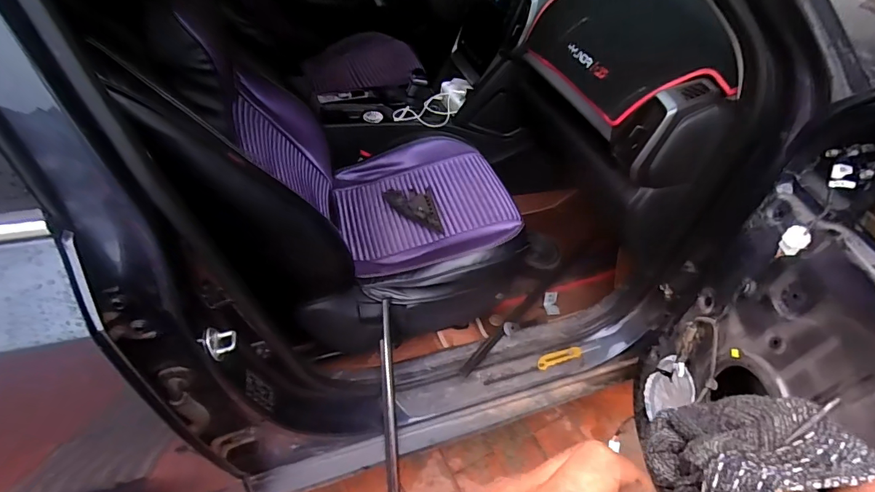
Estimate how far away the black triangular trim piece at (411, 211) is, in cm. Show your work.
Edges: (381, 194), (443, 225)
True size parallel to the image plane ≈ 17.8 cm
Size in pixels = √((443 − 381)² + (225 − 194)²) = 69 px
Focal length ≈ 440 px
Distance = focal length × true size ÷ size in pixels = 440 × 17.8 ÷ 69 = 113.5 cm
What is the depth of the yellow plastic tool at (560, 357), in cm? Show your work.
Edges: (537, 365), (581, 348)
True size parallel to the image plane ≈ 12.7 cm
Size in pixels = √((581 − 537)² + (365 − 348)²) = 47 px
Distance = focal length × true size ÷ size in pixels = 440 × 12.7 ÷ 47 = 118.9 cm
